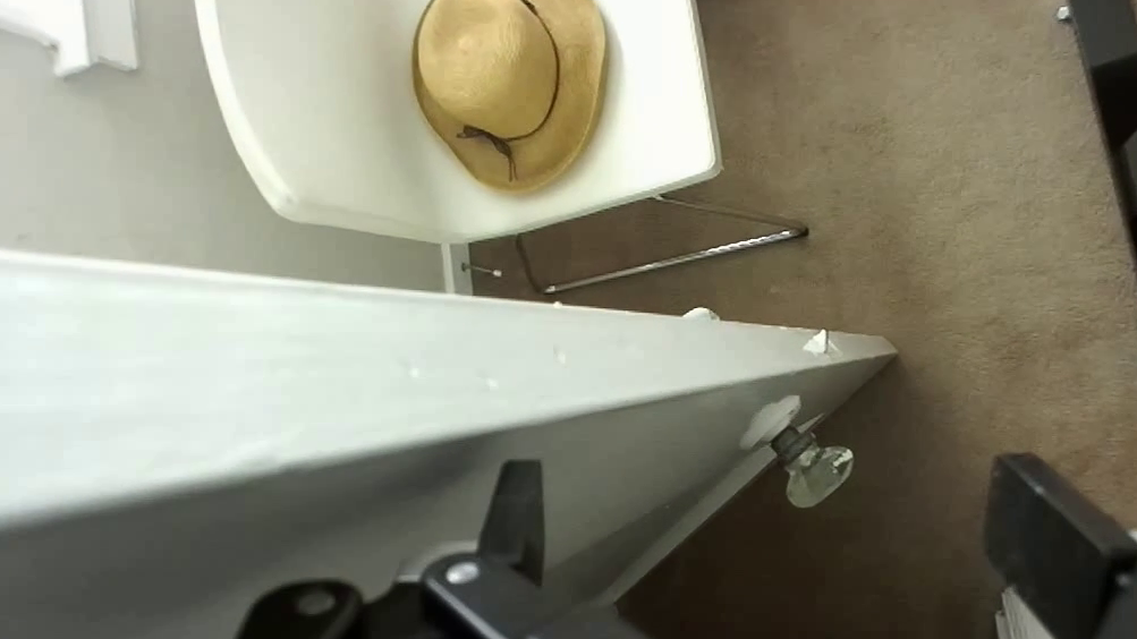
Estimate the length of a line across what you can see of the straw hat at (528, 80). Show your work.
Actual size ≈ 25.0 cm
Edges: (415, 80), (601, 80)
Size in pixels = 601 - 415 = 186 px
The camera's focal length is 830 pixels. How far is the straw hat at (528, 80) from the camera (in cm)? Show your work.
Depth = focal length * actual size / size in pixels = 830 * 25.0 / 186 = 111.6 cm
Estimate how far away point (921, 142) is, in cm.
147.3
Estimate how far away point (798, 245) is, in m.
1.56
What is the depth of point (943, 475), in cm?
148.7
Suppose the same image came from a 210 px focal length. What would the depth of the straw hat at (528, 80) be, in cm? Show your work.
Depth = focal length * actual size / size in pixels = 210 * 25.0 / 186 = 28.2 cm
